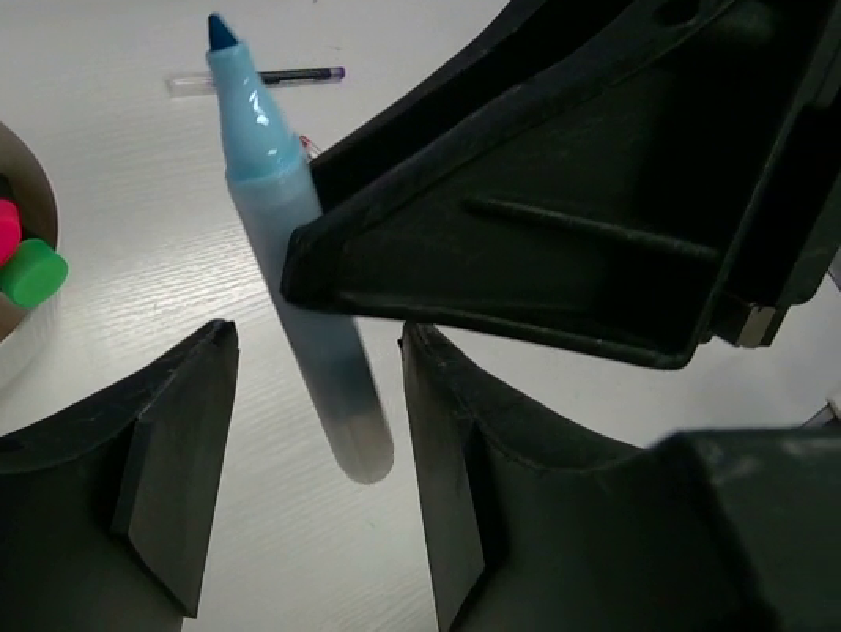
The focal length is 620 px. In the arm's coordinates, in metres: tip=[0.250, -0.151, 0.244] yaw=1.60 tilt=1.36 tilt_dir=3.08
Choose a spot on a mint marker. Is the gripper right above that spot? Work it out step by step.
Mint marker: at (268, 178)
Spot straight below the gripper: (317, 329)
Gap right in the picture ≈ -0.024 m
Gap up in the picture ≈ 0.010 m
Picture right, in the arm's axes = (cos(yaw), sin(yaw)) = (cos(1.60), sin(1.60)) = (-0.029, 1.000)
Picture up, in the arm's axes = (-sin(yaw), cos(yaw)) = (-1.000, -0.029)
Move = gap right · picture right + gap up · picture up = -0.024 · (-0.029, 1.000) + 0.010 · (-1.000, -0.029) = (-0.009, -0.024) m
Goal = tip + move = (0.250, -0.151) + (-0.009, -0.024) = (0.241, -0.175) m
Distance to move = √((-0.009)² + (-0.024)²) = 0.026 m
Lined up (within 0.02 m)? 0.026 ≥ 0.02, so no
